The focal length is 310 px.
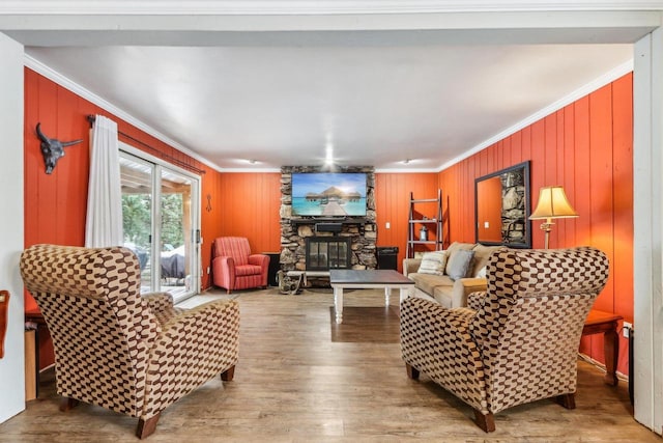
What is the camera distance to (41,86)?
2.40 metres

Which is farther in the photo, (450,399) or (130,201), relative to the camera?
(130,201)

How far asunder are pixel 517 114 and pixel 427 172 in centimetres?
307

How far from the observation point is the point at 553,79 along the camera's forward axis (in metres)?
2.58

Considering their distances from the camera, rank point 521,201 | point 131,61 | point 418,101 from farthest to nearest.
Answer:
point 521,201 → point 418,101 → point 131,61

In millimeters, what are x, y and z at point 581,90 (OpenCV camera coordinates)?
(2198, -1147, 2725)

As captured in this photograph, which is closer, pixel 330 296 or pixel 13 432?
pixel 13 432

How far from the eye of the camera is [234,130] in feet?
12.8

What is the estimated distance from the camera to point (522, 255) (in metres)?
1.50

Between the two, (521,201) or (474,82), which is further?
(521,201)

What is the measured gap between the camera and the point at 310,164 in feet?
19.5

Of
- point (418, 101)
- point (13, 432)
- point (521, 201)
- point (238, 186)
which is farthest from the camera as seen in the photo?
point (238, 186)

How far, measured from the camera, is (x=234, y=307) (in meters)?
2.25

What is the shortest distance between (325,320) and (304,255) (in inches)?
94.4

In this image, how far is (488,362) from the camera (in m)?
1.67

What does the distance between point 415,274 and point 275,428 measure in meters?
3.25

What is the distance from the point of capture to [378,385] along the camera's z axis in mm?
2221

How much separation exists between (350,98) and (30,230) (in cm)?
277

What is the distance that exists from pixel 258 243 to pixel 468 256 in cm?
407

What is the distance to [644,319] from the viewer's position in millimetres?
1775

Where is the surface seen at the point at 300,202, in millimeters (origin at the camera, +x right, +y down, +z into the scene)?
(-597, -365, 6062)

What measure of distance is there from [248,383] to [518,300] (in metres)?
1.87

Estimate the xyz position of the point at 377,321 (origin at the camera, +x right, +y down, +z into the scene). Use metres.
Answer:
(0.56, 1.20, 3.75)
